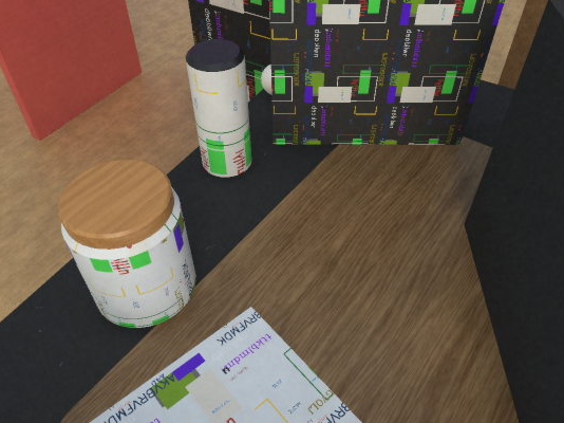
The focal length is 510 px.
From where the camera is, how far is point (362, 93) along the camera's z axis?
518mm

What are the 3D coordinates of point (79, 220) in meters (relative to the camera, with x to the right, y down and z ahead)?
(-0.135, 0.006, 0.339)

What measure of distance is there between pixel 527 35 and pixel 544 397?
1560 mm

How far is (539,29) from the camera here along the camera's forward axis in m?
0.337

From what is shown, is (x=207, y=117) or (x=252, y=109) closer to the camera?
(x=207, y=117)

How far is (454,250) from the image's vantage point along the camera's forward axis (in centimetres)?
46.3

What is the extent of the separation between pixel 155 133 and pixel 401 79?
5.346 ft

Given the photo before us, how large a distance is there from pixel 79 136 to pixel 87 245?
71.23 inches

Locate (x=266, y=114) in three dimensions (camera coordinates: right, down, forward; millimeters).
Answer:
(-19, -117, 611)

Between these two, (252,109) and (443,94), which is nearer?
(443,94)

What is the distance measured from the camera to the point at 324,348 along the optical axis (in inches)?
15.63

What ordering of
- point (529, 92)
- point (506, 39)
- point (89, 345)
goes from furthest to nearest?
1. point (506, 39)
2. point (89, 345)
3. point (529, 92)

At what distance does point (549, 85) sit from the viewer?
0.321 m

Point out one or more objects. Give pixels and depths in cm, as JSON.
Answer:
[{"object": "jar", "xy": [129, 241], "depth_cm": 33.7}, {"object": "can", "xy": [221, 106], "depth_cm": 46.4}]

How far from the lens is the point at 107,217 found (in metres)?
0.340

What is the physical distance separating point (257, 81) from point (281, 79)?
4.008ft

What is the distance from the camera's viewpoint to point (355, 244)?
0.468 m

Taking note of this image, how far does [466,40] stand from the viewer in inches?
18.67
